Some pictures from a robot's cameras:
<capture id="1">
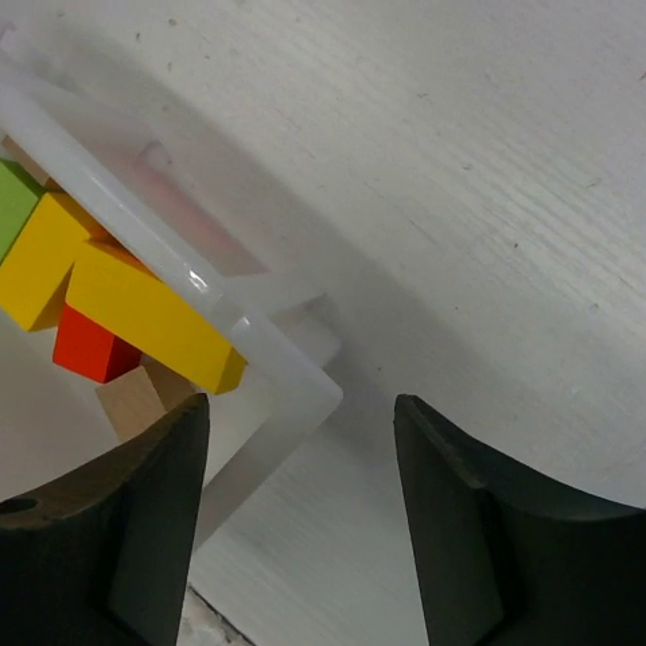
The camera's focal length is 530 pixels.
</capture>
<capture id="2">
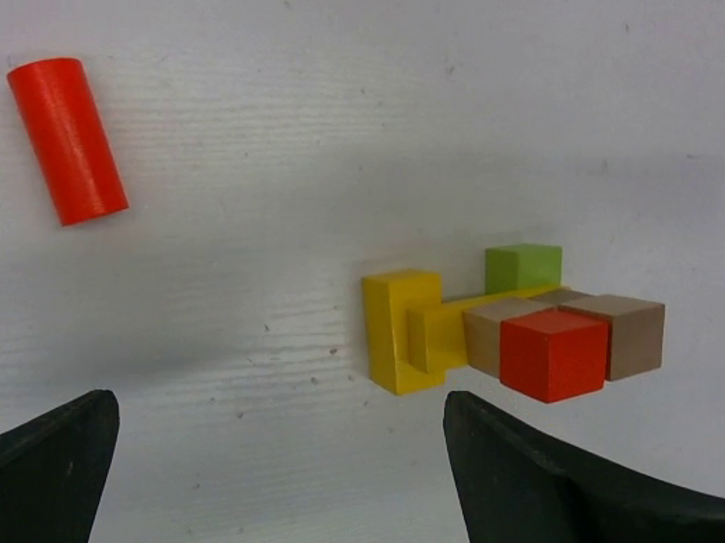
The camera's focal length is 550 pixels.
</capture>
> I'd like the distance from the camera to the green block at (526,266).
It's 24.5 cm away.
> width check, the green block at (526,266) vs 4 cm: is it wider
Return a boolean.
False
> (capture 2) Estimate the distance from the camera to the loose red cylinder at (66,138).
Close to 17.7 cm.
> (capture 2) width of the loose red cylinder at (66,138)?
Around 2.3 cm, I'd say.
